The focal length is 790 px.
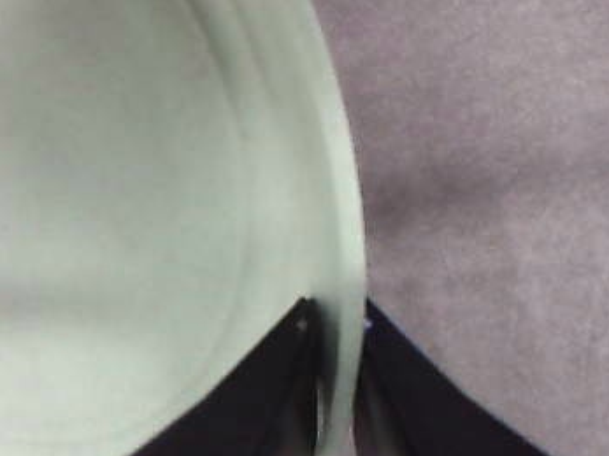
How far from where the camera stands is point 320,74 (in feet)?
0.448

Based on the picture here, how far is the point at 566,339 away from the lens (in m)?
0.282

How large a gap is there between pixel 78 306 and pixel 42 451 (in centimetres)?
3.6

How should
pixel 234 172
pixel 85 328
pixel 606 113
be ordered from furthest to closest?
1. pixel 606 113
2. pixel 85 328
3. pixel 234 172

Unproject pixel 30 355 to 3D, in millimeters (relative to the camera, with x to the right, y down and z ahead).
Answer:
(-61, 28, 185)

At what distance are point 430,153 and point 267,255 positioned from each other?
0.146 metres

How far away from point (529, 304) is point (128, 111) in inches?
6.90

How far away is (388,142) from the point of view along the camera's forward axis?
0.291 m

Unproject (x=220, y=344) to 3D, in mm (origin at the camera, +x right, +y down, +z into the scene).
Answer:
(-17, 23, 163)

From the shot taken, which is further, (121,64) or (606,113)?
(606,113)

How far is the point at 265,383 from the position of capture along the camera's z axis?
4.00 inches

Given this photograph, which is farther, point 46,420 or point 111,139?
point 46,420

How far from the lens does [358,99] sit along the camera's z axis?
29.2 centimetres

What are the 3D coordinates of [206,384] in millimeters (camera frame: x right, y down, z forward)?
(-20, 32, 167)

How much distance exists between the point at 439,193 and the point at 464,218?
0.041 feet

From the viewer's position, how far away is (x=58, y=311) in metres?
0.180

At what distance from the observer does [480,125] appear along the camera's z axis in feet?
0.904

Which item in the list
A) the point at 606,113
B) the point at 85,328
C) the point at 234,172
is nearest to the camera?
the point at 234,172

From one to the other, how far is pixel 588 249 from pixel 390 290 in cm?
7.4

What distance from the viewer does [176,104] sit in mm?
159

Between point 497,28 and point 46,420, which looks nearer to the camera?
point 46,420

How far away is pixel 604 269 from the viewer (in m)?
0.271
